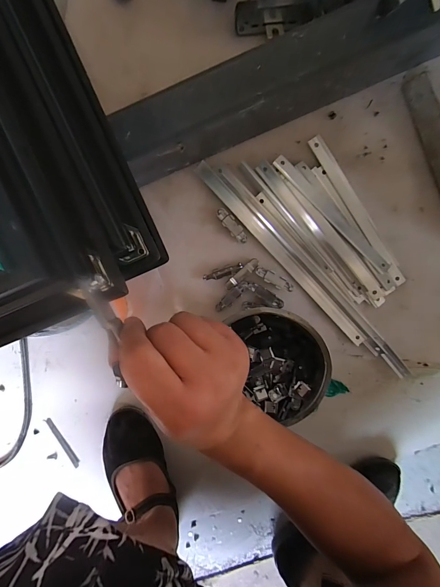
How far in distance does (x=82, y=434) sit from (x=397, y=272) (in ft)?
1.83

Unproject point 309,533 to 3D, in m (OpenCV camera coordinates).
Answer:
(0.078, 0.208, 0.260)

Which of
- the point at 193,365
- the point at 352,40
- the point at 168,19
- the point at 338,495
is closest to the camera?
the point at 193,365

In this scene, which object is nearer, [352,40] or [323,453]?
[323,453]

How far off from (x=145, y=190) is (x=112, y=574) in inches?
16.19

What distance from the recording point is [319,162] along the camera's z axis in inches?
16.59

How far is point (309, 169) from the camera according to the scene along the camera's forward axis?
16.60 inches

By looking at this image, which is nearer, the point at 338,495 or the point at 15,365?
the point at 338,495

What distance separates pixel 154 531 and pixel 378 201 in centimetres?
54.2

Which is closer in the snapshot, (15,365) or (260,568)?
(15,365)

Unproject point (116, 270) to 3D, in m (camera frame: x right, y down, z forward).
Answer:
(-0.074, -0.017, 0.216)

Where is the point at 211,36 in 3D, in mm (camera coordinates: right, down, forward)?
(-11, -347, 404)

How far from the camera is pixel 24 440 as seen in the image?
0.50 metres

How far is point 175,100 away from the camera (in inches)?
12.90

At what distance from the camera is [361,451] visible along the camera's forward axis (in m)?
0.50

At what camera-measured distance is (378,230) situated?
1.420 feet

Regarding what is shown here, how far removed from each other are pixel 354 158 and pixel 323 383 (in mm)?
321

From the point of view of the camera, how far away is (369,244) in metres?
0.43

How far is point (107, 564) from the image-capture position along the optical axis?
0.17m

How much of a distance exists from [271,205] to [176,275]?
17.1 centimetres

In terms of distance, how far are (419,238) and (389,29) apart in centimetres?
25.2

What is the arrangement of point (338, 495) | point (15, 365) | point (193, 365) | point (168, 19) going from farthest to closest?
point (15, 365) → point (168, 19) → point (338, 495) → point (193, 365)

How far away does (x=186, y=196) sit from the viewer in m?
0.43
